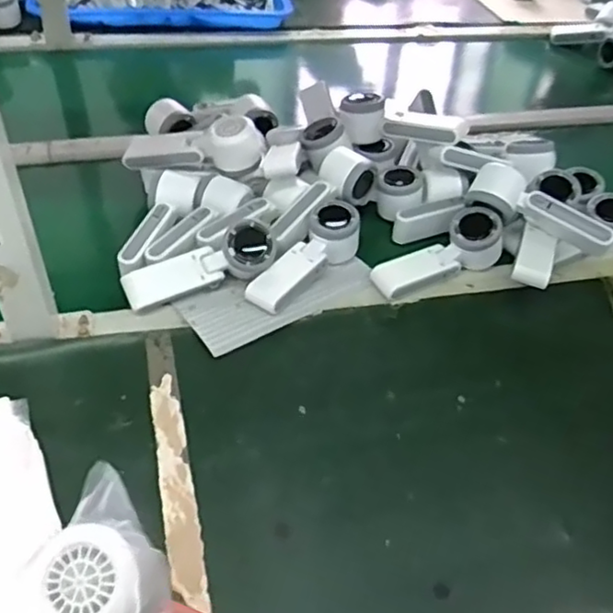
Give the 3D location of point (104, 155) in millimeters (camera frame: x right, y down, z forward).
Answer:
(-278, -208, 883)

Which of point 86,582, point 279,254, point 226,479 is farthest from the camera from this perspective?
point 279,254

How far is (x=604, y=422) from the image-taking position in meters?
0.634

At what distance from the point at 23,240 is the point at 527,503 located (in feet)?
1.584

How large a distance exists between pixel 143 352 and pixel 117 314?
6.1 centimetres

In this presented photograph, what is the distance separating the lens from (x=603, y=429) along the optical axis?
627 mm

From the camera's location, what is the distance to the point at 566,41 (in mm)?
1259

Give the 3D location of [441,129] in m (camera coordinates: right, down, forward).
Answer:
(0.164, -0.216, 0.782)

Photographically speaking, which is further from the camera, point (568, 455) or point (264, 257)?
point (264, 257)

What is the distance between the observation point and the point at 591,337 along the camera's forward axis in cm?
70.2

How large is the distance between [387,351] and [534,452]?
0.552 feet

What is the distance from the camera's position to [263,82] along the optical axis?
1.438 meters

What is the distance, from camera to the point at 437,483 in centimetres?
56.4

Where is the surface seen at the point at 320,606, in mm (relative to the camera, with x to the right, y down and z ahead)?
(11, 226, 485)

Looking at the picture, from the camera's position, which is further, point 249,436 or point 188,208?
point 188,208

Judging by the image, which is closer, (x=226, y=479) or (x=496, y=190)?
(x=226, y=479)

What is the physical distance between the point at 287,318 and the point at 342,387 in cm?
9.9

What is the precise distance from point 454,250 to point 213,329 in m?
0.291

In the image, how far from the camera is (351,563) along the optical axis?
0.506m

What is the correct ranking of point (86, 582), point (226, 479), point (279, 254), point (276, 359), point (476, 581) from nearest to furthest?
point (86, 582) < point (476, 581) < point (226, 479) < point (276, 359) < point (279, 254)

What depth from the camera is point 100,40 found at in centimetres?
112.1

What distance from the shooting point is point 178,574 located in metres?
0.489

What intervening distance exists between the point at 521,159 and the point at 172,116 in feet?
1.485
